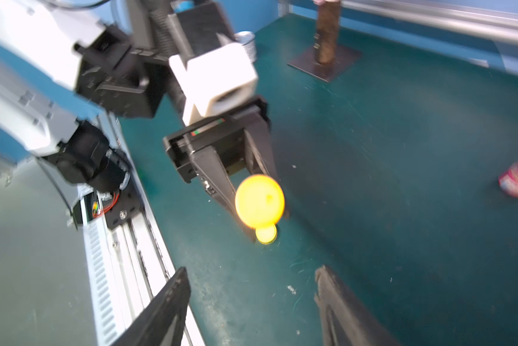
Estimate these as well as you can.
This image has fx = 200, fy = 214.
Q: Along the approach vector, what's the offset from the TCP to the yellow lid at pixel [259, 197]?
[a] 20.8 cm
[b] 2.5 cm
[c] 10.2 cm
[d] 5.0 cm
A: d
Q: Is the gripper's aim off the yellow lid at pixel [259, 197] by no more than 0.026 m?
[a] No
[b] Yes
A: b
